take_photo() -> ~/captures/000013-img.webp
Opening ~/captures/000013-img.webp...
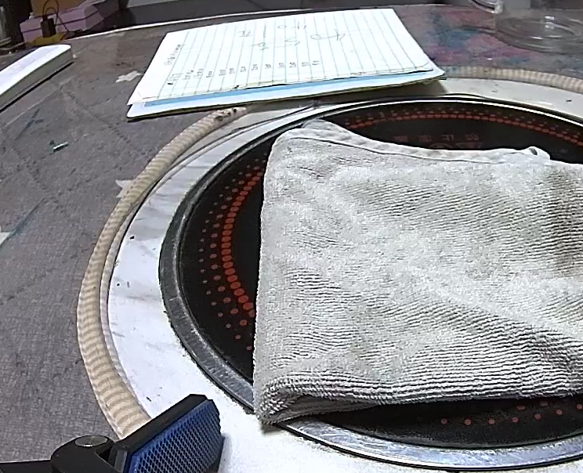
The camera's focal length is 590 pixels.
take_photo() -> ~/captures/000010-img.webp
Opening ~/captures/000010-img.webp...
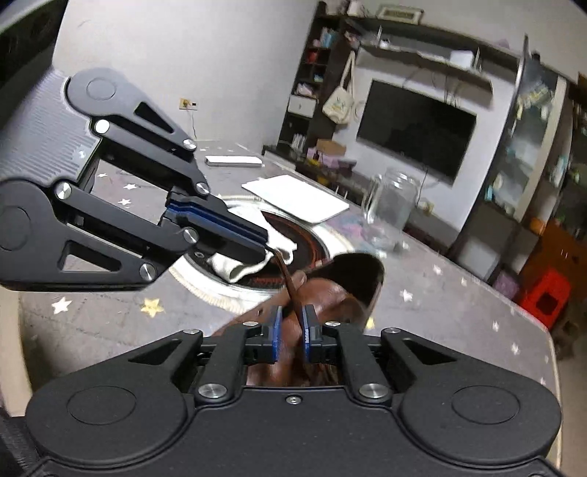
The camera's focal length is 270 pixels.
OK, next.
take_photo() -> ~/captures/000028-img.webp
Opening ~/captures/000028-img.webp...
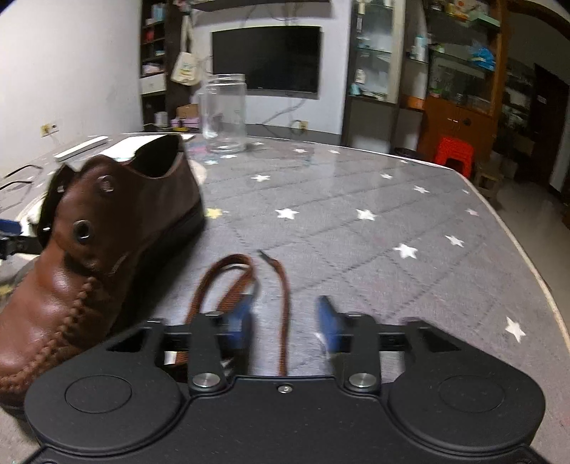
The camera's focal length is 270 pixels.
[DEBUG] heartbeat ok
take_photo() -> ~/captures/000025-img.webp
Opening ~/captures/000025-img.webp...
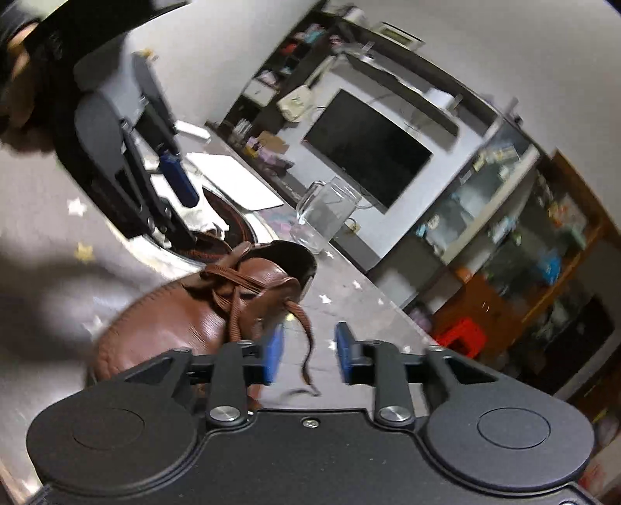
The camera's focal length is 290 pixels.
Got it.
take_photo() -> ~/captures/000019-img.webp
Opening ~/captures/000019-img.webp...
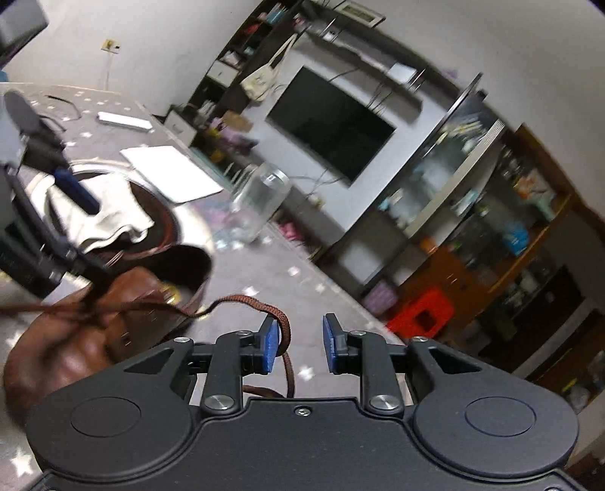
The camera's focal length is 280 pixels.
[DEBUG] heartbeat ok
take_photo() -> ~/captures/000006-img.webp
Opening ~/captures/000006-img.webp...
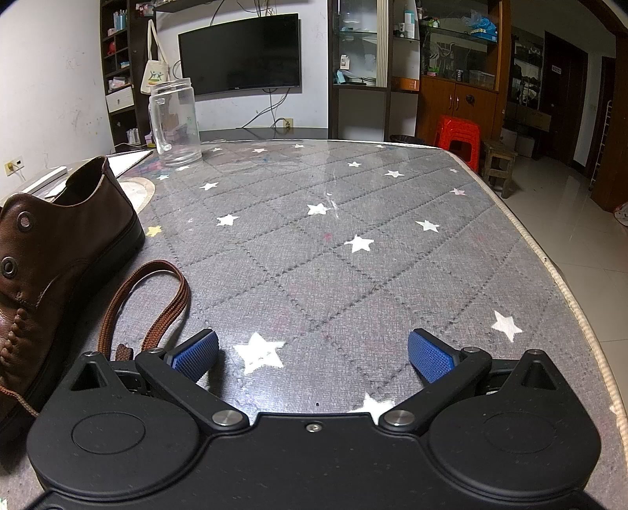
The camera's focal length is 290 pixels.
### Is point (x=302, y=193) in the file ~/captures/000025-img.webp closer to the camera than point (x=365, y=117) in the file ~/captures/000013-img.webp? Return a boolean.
false

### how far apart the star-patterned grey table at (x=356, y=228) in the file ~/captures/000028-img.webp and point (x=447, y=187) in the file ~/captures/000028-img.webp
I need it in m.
0.248

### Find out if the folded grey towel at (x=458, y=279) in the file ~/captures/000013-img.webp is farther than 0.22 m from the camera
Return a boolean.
false

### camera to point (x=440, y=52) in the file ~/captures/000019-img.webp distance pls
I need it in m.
1.601

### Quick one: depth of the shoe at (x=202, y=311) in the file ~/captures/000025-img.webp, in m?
0.139

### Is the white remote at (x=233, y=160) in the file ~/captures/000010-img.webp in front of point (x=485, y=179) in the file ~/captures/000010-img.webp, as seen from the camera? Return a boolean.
true

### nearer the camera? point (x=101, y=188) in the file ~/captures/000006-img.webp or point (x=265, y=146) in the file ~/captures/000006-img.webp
point (x=101, y=188) in the file ~/captures/000006-img.webp

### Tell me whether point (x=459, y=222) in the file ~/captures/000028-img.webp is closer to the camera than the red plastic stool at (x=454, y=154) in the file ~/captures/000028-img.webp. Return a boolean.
true

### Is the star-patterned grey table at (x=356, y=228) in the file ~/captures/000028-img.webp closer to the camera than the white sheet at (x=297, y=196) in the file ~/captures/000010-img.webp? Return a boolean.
true

